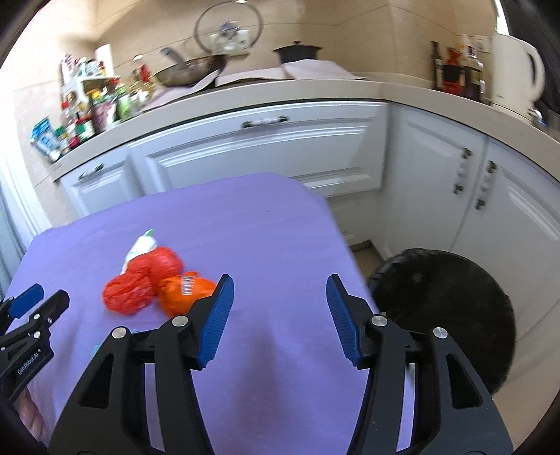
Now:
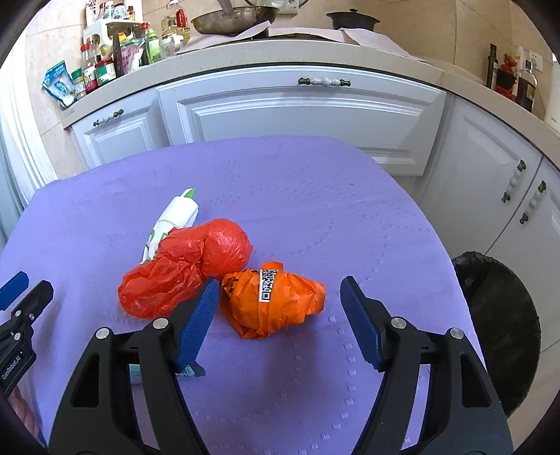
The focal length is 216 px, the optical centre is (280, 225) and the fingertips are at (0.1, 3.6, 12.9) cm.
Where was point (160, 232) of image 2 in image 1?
[129, 260]
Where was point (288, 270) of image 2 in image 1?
[201, 276]
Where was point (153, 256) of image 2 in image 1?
[124, 272]
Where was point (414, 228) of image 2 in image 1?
[323, 235]
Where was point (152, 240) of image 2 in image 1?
[124, 265]
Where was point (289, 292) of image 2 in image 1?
[200, 288]
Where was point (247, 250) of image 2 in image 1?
[176, 265]
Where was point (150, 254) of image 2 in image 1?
[124, 273]
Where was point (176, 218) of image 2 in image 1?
[139, 250]
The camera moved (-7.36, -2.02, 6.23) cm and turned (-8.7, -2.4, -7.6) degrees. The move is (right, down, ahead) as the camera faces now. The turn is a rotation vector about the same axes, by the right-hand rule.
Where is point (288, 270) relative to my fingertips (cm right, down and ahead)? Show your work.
Same point in image 1: (201, 276)
Lens distortion: too large to triangulate
Depth: about 15.2 cm
Right of the camera = (x - centre x) * depth / focal length = (288 - 280) * 15.2 / 216 = 0.6 cm
Down from the camera = (y - centre y) * depth / focal length = (270 - 225) * 15.2 / 216 = 3.2 cm
Offset = (right, down, depth) - fingertips = (0.6, 3.2, 15.2) - (0.1, 3.6, 12.9) = (0.5, -0.4, 2.3) cm
Is that point where the fingertips would close? no
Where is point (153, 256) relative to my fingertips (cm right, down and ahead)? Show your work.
Same point in image 1: (124, 272)
Lens distortion: too large to triangulate
Depth: about 13.8 cm
Right of the camera: about -9.4 cm
Down from the camera: about 2.2 cm
Offset = (right, down, depth) - fingertips = (-9.4, 2.2, 13.8) - (0.1, 3.6, 12.9) = (-9.5, -1.4, 0.9) cm
Is that point where the fingertips would close? no
